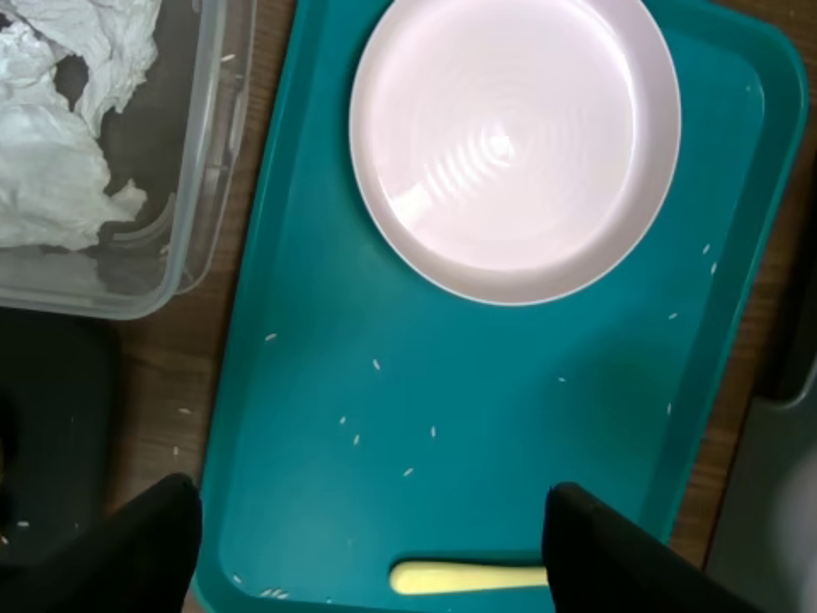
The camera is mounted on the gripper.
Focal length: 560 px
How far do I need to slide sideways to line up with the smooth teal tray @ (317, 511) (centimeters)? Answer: left 3.4
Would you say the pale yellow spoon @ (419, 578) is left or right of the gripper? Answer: right
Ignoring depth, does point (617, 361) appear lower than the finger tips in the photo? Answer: no
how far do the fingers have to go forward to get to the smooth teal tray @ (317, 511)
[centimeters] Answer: 17.4
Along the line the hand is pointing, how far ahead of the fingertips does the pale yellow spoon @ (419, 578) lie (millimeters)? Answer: 164
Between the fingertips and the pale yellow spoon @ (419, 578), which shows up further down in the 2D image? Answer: the pale yellow spoon @ (419, 578)
